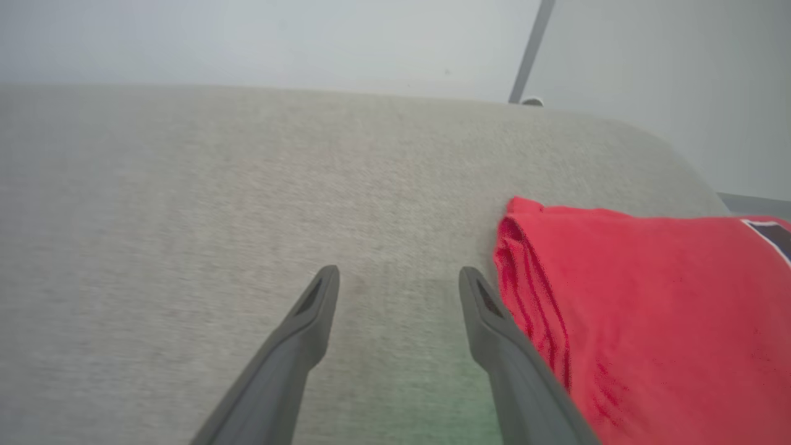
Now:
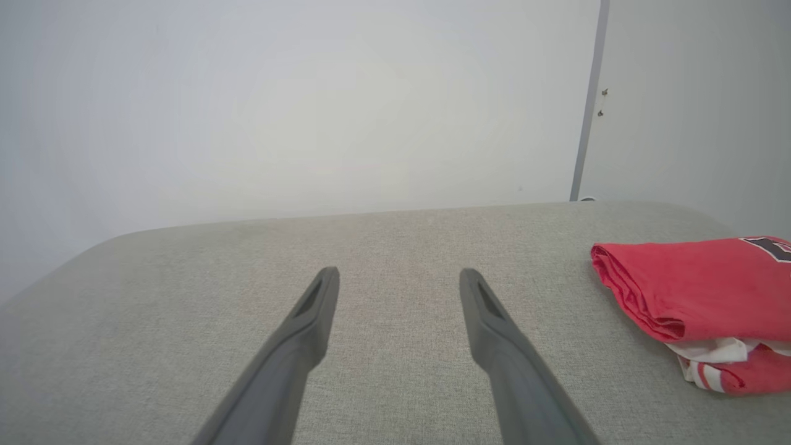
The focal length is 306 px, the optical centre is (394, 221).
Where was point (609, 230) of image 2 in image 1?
[544, 167]
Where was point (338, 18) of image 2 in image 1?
out of view
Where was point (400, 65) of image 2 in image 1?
out of view
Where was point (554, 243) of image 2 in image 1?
[452, 183]
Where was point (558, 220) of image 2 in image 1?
[474, 139]
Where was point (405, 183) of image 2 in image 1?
[279, 44]
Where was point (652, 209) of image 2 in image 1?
[612, 133]
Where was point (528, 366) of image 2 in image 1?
on the gripper
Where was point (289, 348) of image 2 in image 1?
on the gripper
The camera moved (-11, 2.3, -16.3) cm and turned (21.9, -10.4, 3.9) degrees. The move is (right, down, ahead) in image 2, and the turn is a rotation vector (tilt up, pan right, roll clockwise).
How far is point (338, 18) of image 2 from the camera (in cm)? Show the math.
In image 1: out of view, so can't triangulate
Depth ≈ 51.9 cm
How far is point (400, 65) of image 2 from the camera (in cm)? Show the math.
In image 1: out of view, so can't triangulate
Depth ≈ 55.2 cm
